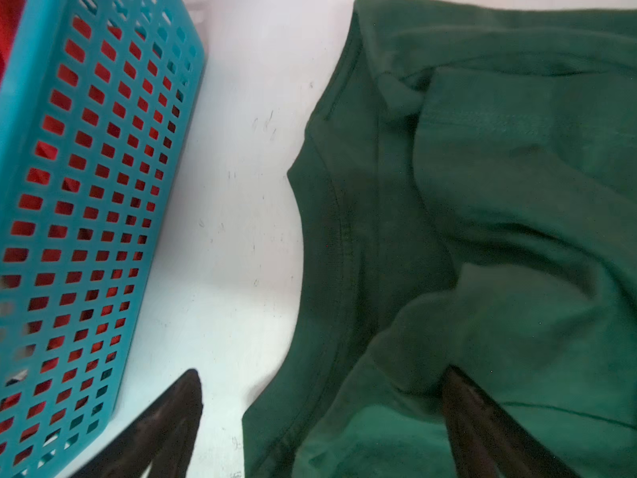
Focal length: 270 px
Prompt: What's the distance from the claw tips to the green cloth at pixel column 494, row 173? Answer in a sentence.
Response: From the end effector fingertips to the green cloth at pixel column 494, row 173 it is 4.4 in.

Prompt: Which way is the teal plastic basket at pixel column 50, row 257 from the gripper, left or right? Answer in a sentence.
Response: The teal plastic basket at pixel column 50, row 257 lies to the gripper's left.

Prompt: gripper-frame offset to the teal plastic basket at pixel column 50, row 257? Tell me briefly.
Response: It's 4.8 in left, 0.9 in up and 1.8 in forward.

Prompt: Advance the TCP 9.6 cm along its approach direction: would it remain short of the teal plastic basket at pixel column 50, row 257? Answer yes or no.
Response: No.

